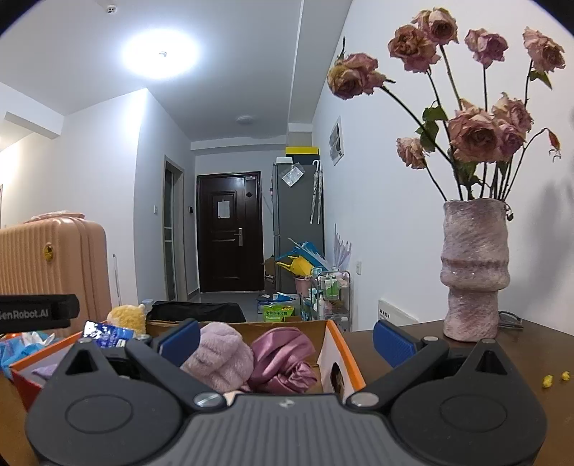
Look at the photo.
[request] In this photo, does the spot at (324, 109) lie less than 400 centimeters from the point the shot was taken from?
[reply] yes
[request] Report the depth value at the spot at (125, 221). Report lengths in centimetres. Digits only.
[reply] 231
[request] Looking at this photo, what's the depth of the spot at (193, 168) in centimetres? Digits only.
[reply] 435
